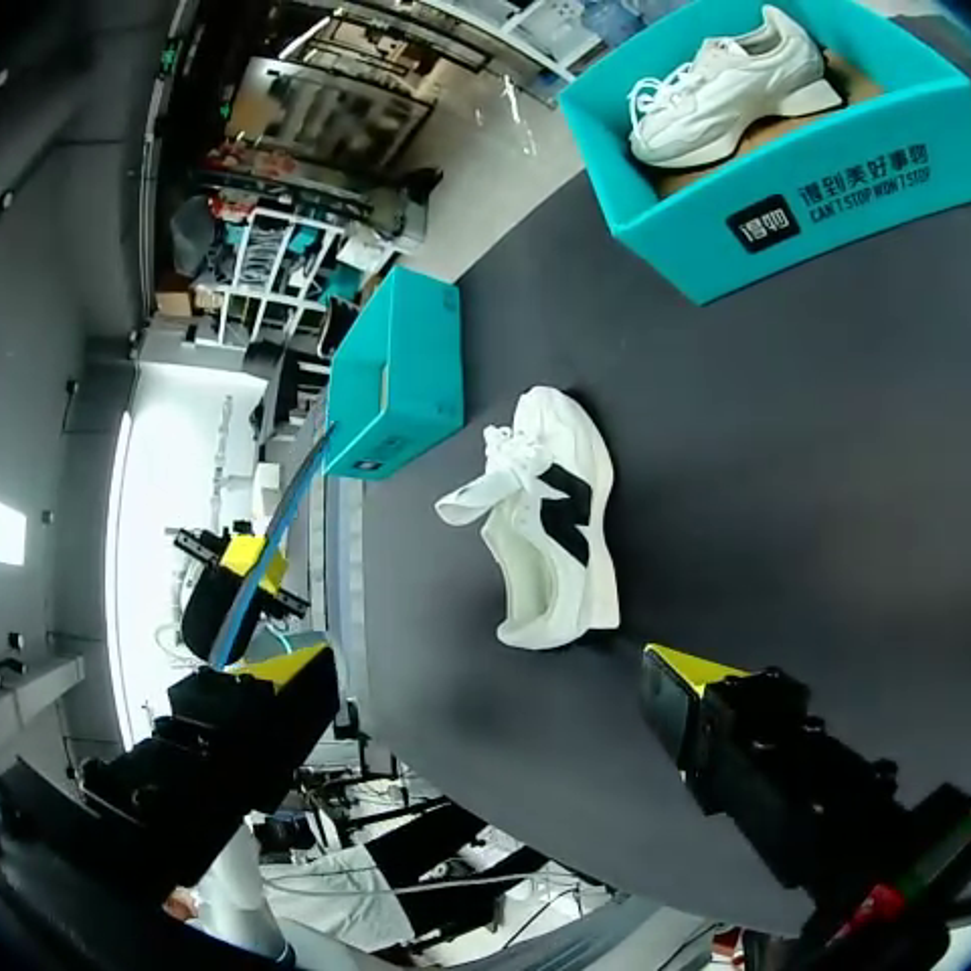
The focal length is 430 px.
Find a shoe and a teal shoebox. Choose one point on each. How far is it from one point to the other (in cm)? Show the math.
Shoe: pixel (543, 494), depth ≈ 41.1 cm
Teal shoebox: pixel (399, 363), depth ≈ 63.1 cm
Gap in the image plane ≈ 28.4 cm
Depth gap = 63.1 − 41.1 = 22.0 cm
Distance = √(gap in the image plane² + depth gap²) = √(28.4² + 22.0²) = 35.9 cm
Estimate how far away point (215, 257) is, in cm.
263.9
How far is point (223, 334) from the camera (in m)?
3.808
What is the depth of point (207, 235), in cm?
227.3
